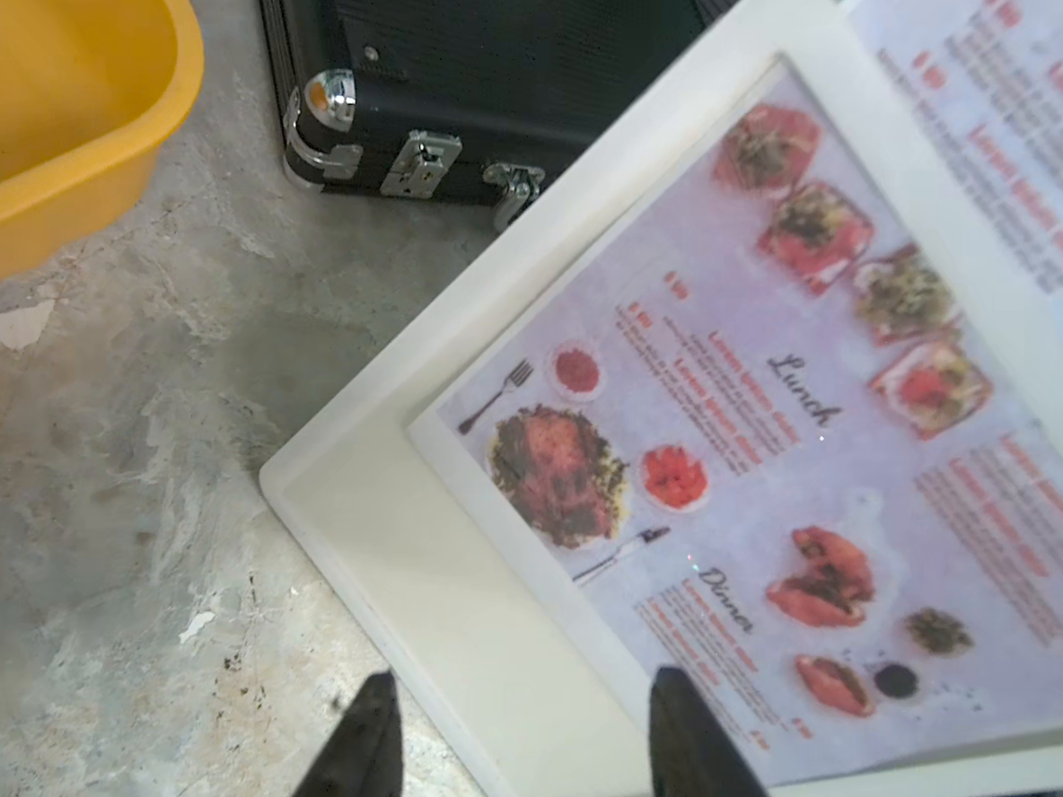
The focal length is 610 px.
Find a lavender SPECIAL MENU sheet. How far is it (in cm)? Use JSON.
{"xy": [748, 431], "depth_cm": 13.8}
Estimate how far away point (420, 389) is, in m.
0.170
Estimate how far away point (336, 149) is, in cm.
25.3
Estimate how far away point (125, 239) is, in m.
0.234
